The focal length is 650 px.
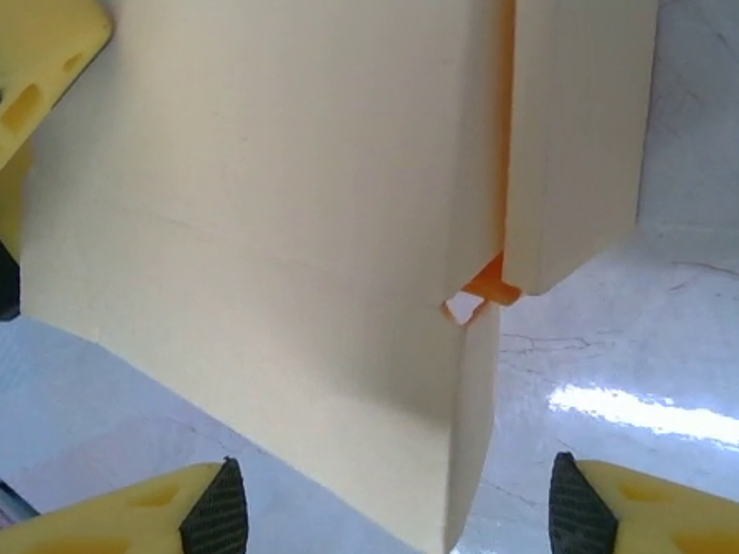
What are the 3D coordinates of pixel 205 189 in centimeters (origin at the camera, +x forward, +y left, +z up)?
(12.4, 3.1, 1.7)

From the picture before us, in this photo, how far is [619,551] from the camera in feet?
0.218

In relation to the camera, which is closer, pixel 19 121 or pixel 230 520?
pixel 230 520

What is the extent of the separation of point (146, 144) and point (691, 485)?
130mm

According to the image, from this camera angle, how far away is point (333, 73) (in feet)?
0.319

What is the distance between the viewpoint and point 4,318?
0.199 meters

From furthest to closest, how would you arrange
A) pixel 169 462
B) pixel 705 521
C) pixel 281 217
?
1. pixel 169 462
2. pixel 281 217
3. pixel 705 521

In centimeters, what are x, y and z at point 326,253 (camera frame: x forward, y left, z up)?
(10.5, 0.7, 0.4)

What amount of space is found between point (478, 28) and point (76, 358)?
343 millimetres

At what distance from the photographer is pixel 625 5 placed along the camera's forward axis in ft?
0.312

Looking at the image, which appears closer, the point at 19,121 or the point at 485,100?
the point at 485,100

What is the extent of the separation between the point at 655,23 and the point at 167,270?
105mm

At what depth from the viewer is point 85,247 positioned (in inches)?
6.40

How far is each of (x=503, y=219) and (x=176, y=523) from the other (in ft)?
0.183

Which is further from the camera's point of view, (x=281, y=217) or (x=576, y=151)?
(x=281, y=217)

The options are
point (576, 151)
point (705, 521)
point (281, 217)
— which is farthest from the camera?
point (281, 217)

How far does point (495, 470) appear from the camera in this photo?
0.165 m

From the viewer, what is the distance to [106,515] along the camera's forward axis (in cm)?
7.4

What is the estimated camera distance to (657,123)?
11.3 cm

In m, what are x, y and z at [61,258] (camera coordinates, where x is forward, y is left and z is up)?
(0.173, 0.081, 0.005)

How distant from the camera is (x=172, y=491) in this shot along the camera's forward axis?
81mm

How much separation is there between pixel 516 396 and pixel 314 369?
0.061 metres
